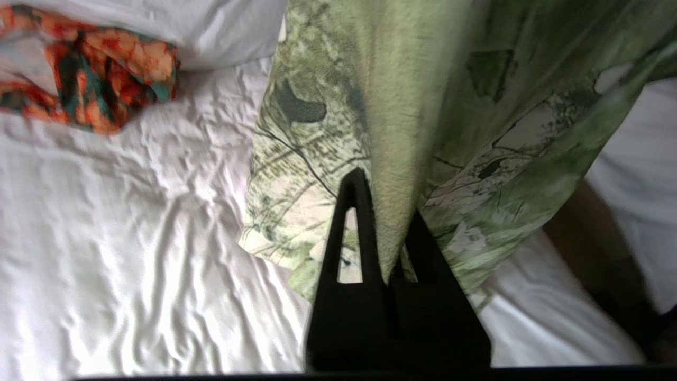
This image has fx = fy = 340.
Prompt: How far are the spot at column 5, row 281 and the spot at column 116, row 129 from each other? Use centimeters.
Response: 33.1

Prompt: Please report the distance between the lens and the spot at column 141, row 143. Use centimeters.
Response: 71.9

Prompt: which one is more distant the spot at column 148, row 65 or the spot at column 223, row 269
Response: spot at column 148, row 65

Prompt: At what distance from the camera does the spot at column 88, row 93 appear? Use centimeters.
Response: 67.7

Prompt: How far back is the spot at column 116, row 129 relative to the spot at column 609, row 357, as seen by the camera? Use centimeters.
Response: 10.8

